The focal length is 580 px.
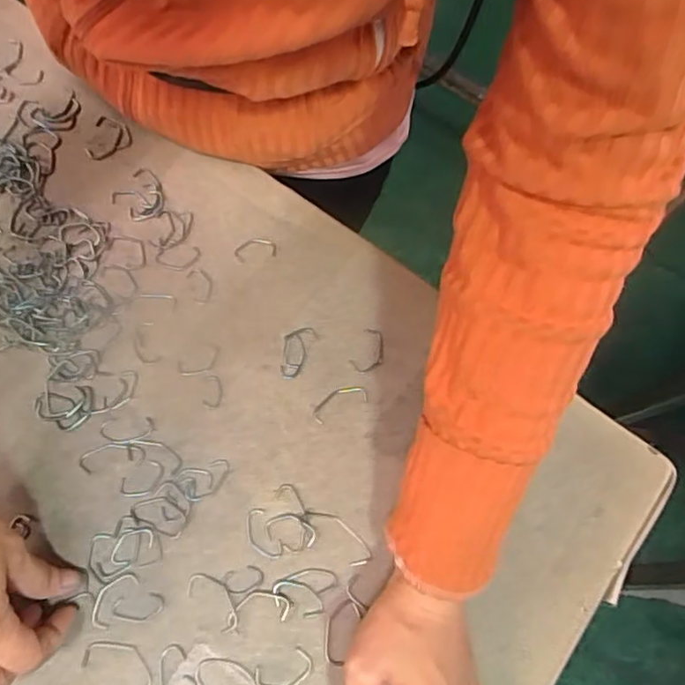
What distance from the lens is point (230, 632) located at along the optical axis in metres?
0.337

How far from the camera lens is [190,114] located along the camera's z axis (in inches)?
15.68

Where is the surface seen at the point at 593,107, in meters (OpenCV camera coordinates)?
(0.091, -0.086, 0.222)

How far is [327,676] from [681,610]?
1164 mm

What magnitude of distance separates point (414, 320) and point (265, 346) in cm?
10.8

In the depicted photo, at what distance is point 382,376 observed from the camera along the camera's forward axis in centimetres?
40.9

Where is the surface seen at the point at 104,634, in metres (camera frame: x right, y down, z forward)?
(-0.142, 0.174, 0.330)

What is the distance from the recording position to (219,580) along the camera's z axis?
34.8 cm

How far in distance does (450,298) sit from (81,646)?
29.1 centimetres

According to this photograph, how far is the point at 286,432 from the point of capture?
15.25 inches

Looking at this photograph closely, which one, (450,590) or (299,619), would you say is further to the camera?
(299,619)

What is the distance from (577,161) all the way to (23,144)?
41.6 cm

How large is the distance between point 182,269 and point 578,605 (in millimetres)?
347

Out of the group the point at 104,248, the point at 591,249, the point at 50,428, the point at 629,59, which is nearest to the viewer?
the point at 629,59

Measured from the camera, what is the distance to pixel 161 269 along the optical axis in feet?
1.386

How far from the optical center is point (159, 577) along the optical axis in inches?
13.56

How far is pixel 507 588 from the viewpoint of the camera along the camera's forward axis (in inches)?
14.67

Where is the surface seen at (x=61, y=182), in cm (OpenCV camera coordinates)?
(-22.2, -12.5, 44.0)

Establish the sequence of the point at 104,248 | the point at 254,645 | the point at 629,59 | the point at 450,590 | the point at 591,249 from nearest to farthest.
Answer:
the point at 629,59
the point at 591,249
the point at 450,590
the point at 254,645
the point at 104,248

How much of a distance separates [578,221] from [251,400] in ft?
0.758

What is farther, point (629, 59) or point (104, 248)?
point (104, 248)

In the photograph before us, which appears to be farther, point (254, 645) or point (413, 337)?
point (413, 337)

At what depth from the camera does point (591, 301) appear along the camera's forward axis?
268 mm
